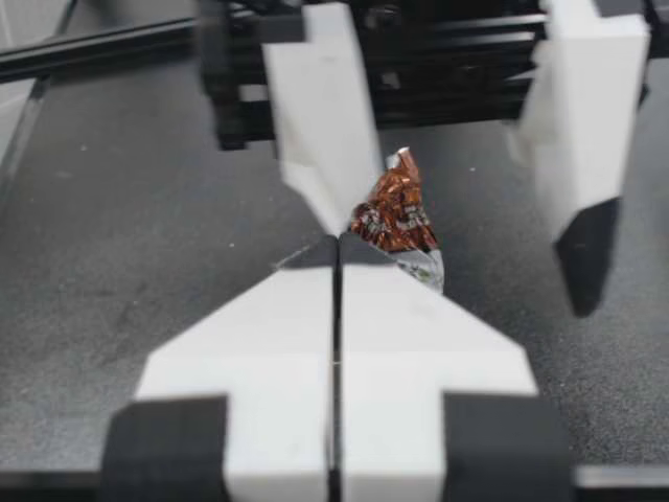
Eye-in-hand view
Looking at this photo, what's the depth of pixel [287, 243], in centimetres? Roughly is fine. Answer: 42 centimetres
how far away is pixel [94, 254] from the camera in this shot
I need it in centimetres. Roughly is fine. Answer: 44 centimetres
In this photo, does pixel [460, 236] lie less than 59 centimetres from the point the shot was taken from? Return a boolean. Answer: true
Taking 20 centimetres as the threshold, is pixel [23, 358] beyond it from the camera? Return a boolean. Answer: true
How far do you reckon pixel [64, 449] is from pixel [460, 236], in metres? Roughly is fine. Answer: 0.25 metres
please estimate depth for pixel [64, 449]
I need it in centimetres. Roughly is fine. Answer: 36 centimetres
